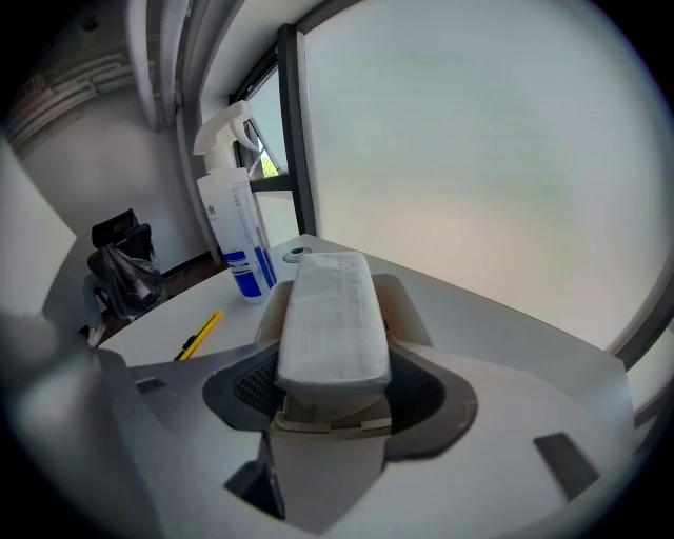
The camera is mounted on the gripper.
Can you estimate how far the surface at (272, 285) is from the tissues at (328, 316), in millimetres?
Measured in 3D, the distance from the tissues at (328, 316) to the surface at (272, 285) is 174 millimeters.

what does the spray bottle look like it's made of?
it looks like it's made of plastic.

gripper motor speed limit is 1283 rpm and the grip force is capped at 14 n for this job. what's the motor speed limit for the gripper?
the motor speed limit is 1283 rpm.

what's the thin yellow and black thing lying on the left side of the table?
it looks like a utility knife with a yellow handle.

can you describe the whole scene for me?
a gripper is holding a white, soft-looking wrapped pack over a white table by a big frosted window. a white and blue spray bottle and a small yellow and black tool are on the table too. there's a dark office chair in the background on the left, with pipes running along the ceiling.

